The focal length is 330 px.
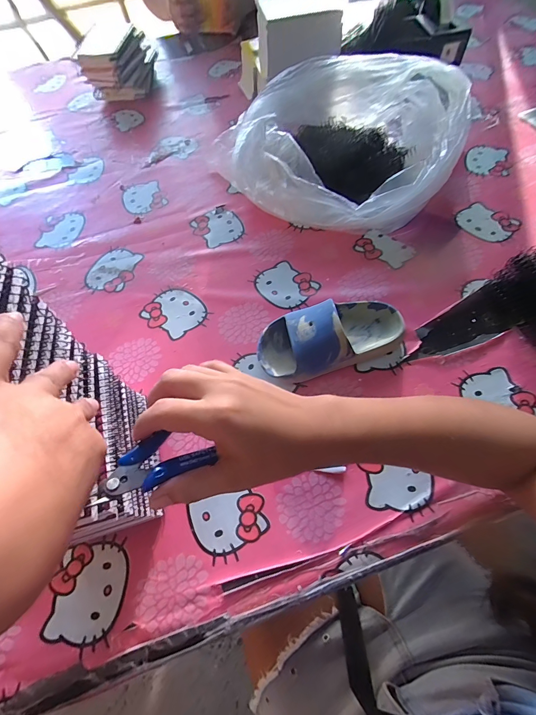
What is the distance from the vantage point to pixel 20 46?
1.167 meters

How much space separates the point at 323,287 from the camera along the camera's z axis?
18.04 inches

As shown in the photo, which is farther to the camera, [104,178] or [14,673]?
[104,178]

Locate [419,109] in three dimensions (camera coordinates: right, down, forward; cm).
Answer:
(25.1, -41.2, 55.1)

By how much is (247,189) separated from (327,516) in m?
0.457

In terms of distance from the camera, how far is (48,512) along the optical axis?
0.105 metres

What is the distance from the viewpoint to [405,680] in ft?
1.166

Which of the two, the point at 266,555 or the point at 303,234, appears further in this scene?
the point at 303,234

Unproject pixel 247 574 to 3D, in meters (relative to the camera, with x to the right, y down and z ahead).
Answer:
(-0.019, 0.201, 0.308)

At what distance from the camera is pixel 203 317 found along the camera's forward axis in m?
0.448

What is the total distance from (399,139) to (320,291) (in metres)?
0.371

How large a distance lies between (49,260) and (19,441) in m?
0.500

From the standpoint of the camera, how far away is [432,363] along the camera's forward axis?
39.5 cm

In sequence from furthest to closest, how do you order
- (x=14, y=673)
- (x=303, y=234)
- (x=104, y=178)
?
(x=104, y=178) > (x=303, y=234) > (x=14, y=673)

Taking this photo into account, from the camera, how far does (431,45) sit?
61.0 cm

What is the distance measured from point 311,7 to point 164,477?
735mm

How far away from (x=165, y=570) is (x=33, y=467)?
261 mm

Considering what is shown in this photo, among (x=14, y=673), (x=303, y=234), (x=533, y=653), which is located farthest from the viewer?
(x=303, y=234)

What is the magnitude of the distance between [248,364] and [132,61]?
725 millimetres

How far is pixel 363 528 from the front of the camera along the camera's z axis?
0.320 meters

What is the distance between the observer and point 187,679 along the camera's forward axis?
3.096ft

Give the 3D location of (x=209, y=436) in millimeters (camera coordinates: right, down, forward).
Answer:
(-36, 48, 204)

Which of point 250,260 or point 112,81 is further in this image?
point 112,81
